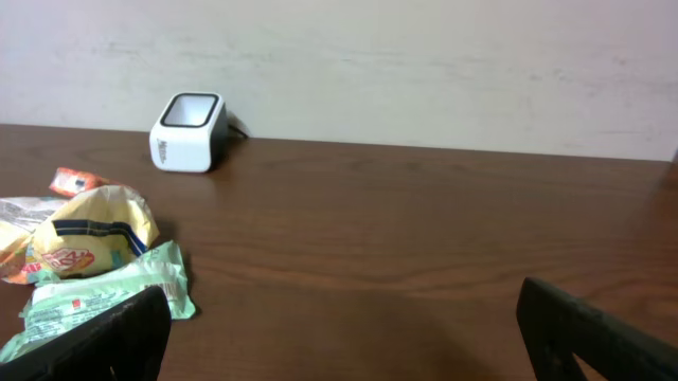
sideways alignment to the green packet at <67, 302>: Left by 20.3 cm
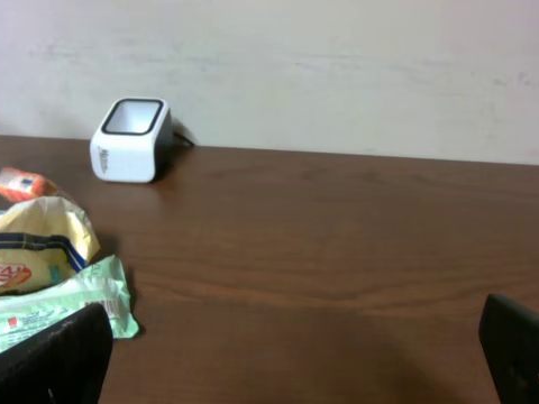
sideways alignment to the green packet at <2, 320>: Left by 20.3 cm
